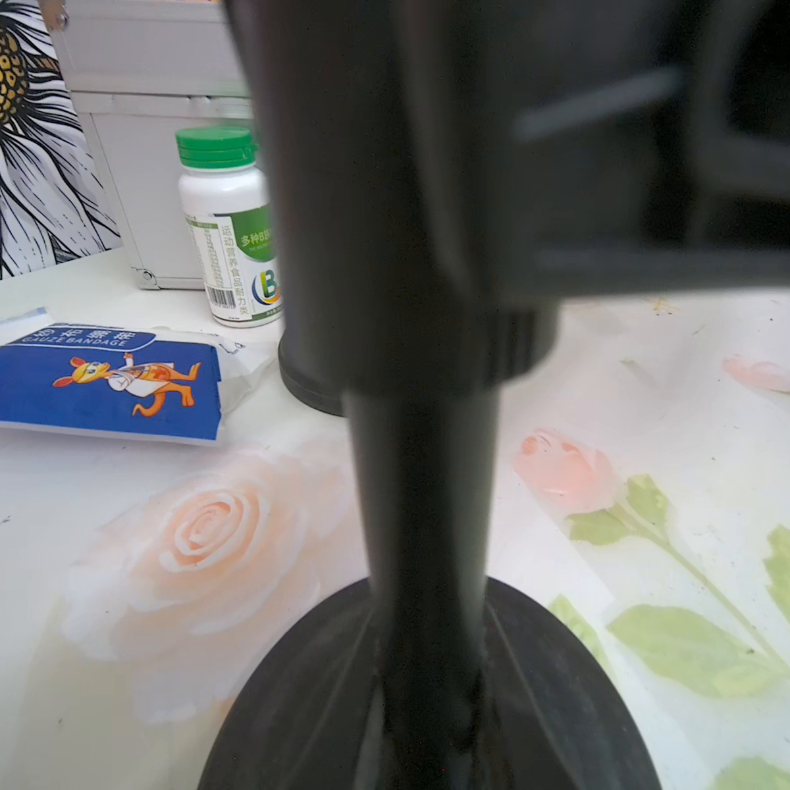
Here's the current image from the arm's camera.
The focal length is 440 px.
Is the blue bandage packet found on the right side of the jaws from the camera's view?

no

how far to the green cap from gripper tips in each direction
In cm, please. Roughly is fine.

12 to the left, 9 up, 22 forward

Project the fingertip-to-blue bandage packet vector onto the approach axis: how long is it (cm)? Roughly is fine.

11

